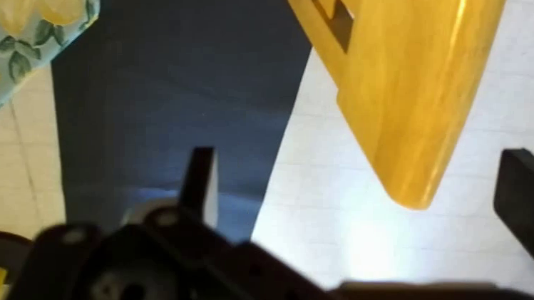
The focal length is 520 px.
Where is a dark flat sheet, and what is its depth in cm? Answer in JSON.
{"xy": [182, 77], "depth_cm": 149.7}
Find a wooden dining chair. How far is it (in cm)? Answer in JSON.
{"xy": [431, 6], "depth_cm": 24.1}
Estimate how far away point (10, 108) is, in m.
1.568
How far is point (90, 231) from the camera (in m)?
0.108
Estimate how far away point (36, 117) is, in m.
1.603
